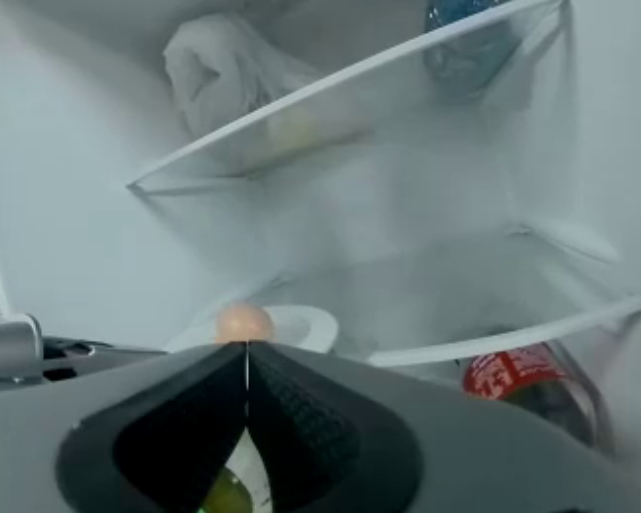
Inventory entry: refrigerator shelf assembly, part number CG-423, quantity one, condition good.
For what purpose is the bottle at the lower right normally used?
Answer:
It is normally used to hold a beverage.
So how far is point (125, 48) from the white bag at (231, 79)? Round it.
Answer:
6 inches
Estimate the true distance between point (318, 123) and point (480, 287). Round it.
Answer:
13 inches
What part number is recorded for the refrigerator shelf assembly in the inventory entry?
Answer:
The recorded part number is CG-423.
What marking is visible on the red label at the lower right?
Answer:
The red label bears white printed lettering.
From the camera's point of view, is the white bag at (231, 79) or point (318, 123) farther away?
Answer:
Point (318, 123)
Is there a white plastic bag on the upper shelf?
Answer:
Yes, a white plastic bag rests on the upper shelf.
